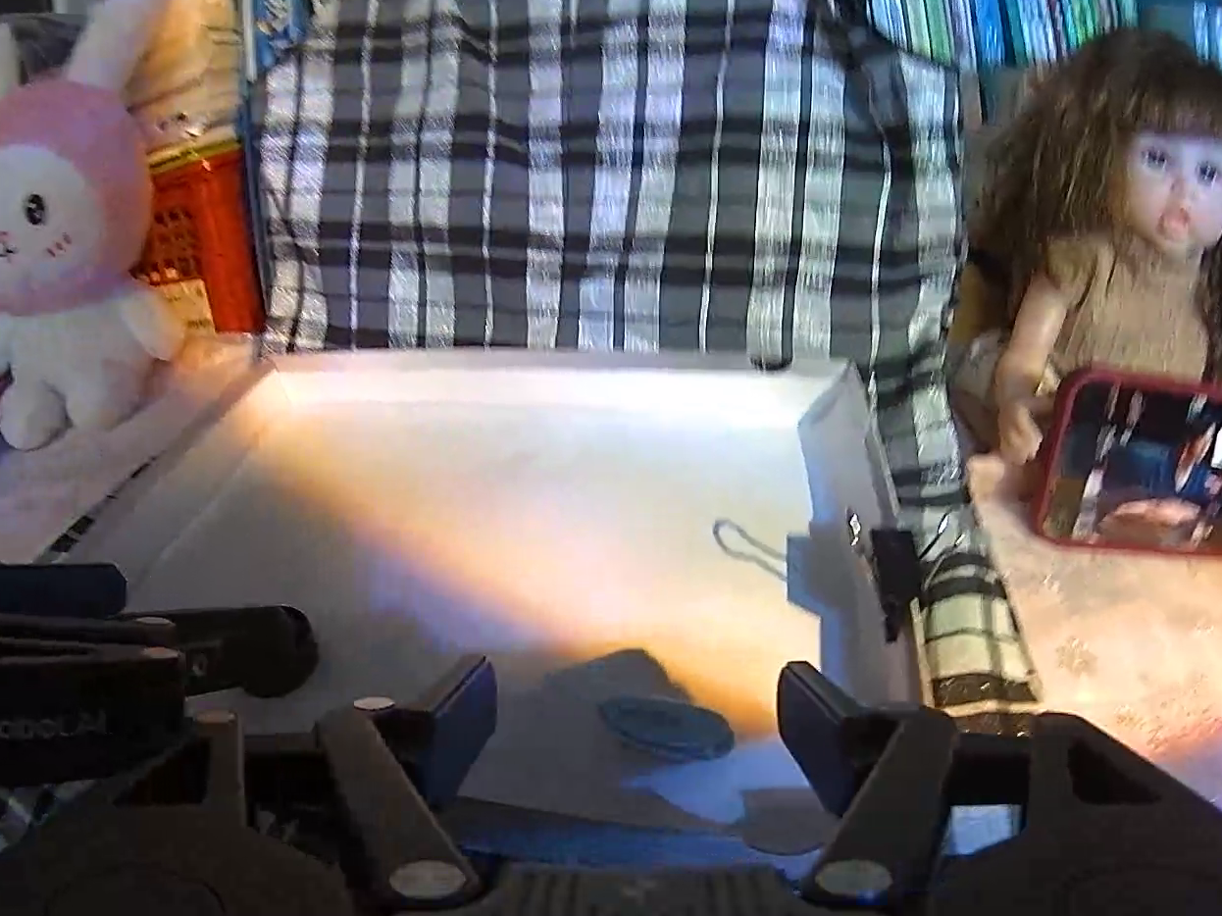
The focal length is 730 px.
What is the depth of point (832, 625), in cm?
23.7
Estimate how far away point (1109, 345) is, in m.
0.296
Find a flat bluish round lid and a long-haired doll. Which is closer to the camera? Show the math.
Flat bluish round lid: at (668, 726), depth ~ 20.3 cm
Long-haired doll: at (1134, 263), depth ~ 27.6 cm
Depths: 20.3 < 27.6
Closer to the camera: flat bluish round lid
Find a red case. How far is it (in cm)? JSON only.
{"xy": [1188, 464], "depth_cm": 24.9}
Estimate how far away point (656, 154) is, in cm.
33.6
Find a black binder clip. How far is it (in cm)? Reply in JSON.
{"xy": [893, 572], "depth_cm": 21.5}
